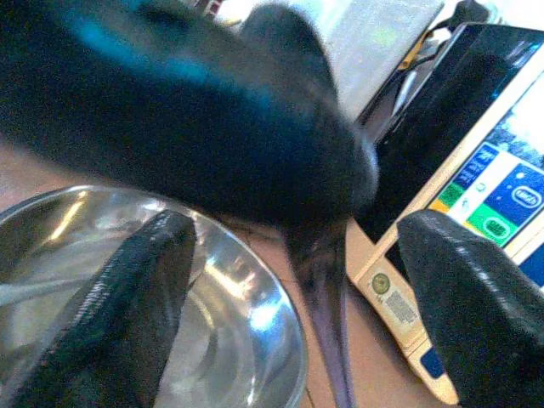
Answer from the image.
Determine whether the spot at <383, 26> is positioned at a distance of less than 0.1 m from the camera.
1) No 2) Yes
1) No
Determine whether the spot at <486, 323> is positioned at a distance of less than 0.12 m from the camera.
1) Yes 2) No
1) Yes
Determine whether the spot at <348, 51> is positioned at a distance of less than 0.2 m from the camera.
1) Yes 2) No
2) No
